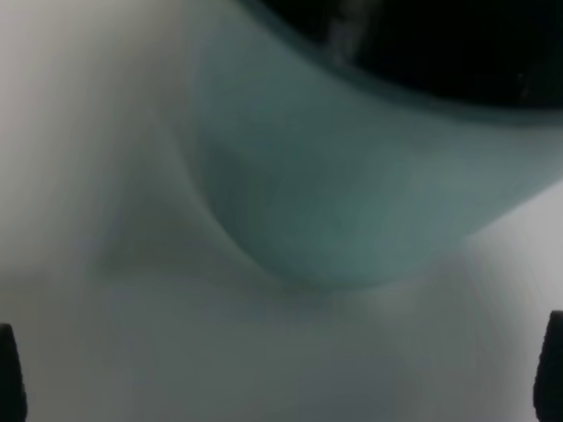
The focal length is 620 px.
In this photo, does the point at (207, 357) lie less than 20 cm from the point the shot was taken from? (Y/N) Y
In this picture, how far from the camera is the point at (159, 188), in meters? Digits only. 0.184
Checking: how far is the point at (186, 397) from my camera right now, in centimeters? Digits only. 16.3
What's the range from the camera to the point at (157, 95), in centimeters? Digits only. 19.5
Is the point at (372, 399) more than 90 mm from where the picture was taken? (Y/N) Y
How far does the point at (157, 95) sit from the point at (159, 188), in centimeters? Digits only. 3.2
